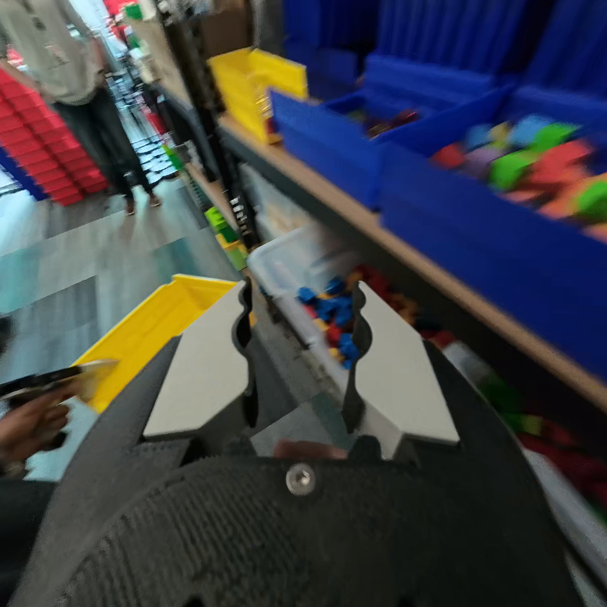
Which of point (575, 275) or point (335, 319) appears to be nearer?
point (575, 275)

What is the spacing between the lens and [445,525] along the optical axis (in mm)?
44

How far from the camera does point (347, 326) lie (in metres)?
0.650

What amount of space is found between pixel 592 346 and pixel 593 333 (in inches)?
0.48

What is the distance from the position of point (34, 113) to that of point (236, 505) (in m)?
3.923

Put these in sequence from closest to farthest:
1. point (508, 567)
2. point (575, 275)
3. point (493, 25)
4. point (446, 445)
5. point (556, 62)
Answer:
point (508, 567) → point (446, 445) → point (575, 275) → point (556, 62) → point (493, 25)

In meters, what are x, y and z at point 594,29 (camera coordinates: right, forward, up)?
(0.293, 0.256, 0.275)

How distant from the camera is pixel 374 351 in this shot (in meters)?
0.085

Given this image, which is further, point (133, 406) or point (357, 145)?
point (357, 145)

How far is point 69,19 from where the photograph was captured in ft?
5.858

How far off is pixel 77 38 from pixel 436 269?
3.063 meters

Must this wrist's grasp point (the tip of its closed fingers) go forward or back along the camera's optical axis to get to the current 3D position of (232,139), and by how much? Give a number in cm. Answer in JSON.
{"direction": "forward", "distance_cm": 47.7}

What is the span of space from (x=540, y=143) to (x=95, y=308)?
2452 mm

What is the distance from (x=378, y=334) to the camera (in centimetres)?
9.3

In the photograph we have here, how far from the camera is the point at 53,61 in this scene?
70.80 inches

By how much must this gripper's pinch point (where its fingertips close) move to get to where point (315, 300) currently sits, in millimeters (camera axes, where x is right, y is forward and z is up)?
(34, 534, -6)

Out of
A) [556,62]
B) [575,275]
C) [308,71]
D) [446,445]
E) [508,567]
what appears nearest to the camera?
[508,567]

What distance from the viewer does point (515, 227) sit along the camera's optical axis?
0.191 meters

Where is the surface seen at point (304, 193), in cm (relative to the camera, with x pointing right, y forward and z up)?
(0.2, 44.3, 19.1)

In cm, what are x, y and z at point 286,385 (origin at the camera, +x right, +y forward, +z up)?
(-9.2, 140.6, -45.5)

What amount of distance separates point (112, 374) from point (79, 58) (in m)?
2.696

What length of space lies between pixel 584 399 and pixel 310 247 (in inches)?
20.64

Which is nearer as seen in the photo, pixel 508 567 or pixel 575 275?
pixel 508 567

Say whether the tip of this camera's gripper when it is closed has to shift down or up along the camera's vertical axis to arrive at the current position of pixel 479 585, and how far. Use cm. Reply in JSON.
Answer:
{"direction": "down", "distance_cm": 5.7}

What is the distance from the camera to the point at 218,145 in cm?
82.2

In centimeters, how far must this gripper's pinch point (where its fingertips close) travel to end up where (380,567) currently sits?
12.6

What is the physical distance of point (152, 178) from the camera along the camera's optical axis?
3033mm
